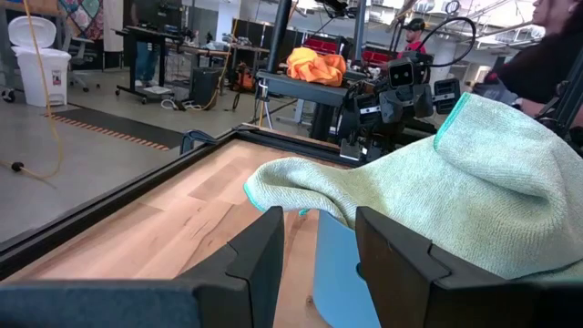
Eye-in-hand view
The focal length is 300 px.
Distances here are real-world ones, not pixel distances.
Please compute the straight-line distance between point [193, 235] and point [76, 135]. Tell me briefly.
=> About 3.2 metres.
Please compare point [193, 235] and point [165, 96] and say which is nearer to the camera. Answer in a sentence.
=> Point [193, 235] is closest.
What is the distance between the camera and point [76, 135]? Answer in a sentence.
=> That's 2.8 metres.
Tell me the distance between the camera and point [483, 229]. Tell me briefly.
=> Depth: 0.2 metres.
